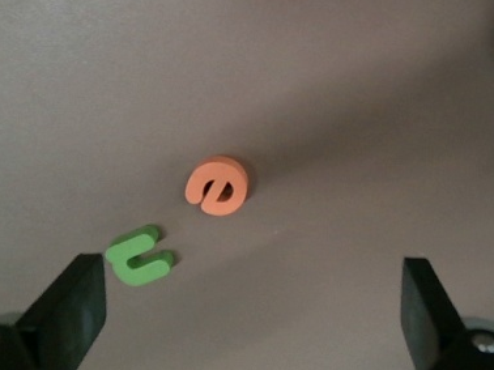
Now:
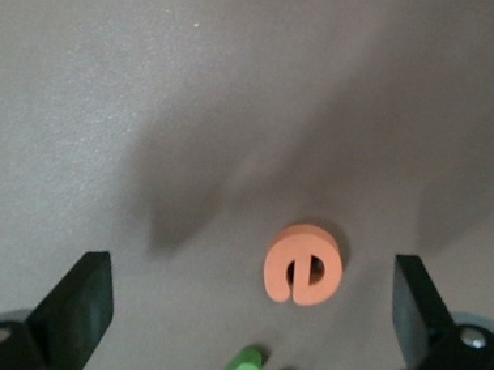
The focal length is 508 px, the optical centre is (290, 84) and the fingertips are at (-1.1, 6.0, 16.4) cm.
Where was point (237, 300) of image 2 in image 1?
[159, 189]
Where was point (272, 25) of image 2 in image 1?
[280, 17]
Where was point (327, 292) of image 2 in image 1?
[227, 210]
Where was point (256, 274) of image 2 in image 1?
[182, 178]
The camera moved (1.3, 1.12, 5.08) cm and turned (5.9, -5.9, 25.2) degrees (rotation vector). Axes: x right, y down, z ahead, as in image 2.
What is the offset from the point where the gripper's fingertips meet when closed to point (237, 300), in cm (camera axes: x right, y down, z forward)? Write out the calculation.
Match in image 1: (159, 189)
Lens distortion: small
With the camera's turn undone = (159, 189) rotated by (-5.9, 5.9, -25.2) degrees = (278, 277)
Disparity in x = 278 - 237 = 41 px
Pixels from centre = 278 - 290 = -12 px
Depth = (focal length * move right - pixels from centre * move ahead) / disparity = (508 * 1.3 - (-12) * 5.08) / 41 = (660.4 - (-60.96)) / 41 = 721.36 / 41 = 17.6 cm
Right of the camera = (x - centre x) * depth / focal length = (237 - 290) * 17.6 / 508 = -1.8 cm
Down from the camera = (y - centre y) * depth / focal length = (300 - 84) * 17.6 / 508 = 7.5 cm
From the fingertips = (right, down, depth) - fingertips = (-1.8, 7.5, 17.6) - (-1.1, 6.0, 16.4) = (-0.7, 1.5, 1.2) cm
Would closing now pinch that exact spot? maybe
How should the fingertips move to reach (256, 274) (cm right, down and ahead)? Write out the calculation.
Match in image 1: (182, 178)
Lens distortion: small
With the camera's turn undone = (182, 178) rotated by (-5.9, 5.9, -25.2) degrees = (294, 257)
Disparity in x = 294 - 256 = 38 px
Pixels from centre = 294 - 290 = 4 px
Depth = (focal length * move right - pixels from centre * move ahead) / disparity = (508 * 1.3 - 4 * 5.08) / 38 = (660.4 - 20.32) / 38 = 640.08 / 38 = 16.8 cm
Right of the camera = (x - centre x) * depth / focal length = (256 - 290) * 16.8 / 508 = -1.1 cm
Down from the camera = (y - centre y) * depth / focal length = (274 - 84) * 16.8 / 508 = 6.3 cm
From the fingertips = (right, down, depth) - fingertips = (-1.1, 6.3, 16.8) - (-1.1, 6.0, 16.4) = (0.0, 0.3, 0.4) cm
Would closing now pinch that exact spot? yes
